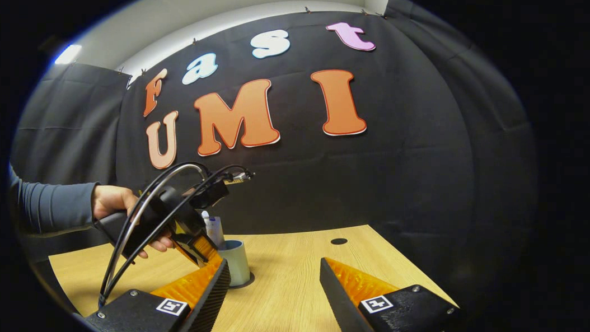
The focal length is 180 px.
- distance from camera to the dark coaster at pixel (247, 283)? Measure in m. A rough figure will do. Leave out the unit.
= 0.26
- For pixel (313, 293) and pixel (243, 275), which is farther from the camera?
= pixel (243, 275)
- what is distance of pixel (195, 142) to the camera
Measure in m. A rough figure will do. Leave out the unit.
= 0.68
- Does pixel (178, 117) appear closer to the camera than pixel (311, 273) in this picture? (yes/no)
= no
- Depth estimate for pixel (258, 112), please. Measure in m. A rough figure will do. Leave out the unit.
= 0.62
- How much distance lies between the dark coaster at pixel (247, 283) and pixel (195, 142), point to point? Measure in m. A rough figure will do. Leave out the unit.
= 0.66
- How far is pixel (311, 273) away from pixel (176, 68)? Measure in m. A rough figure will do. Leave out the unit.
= 1.20
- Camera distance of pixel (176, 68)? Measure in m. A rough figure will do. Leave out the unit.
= 0.71
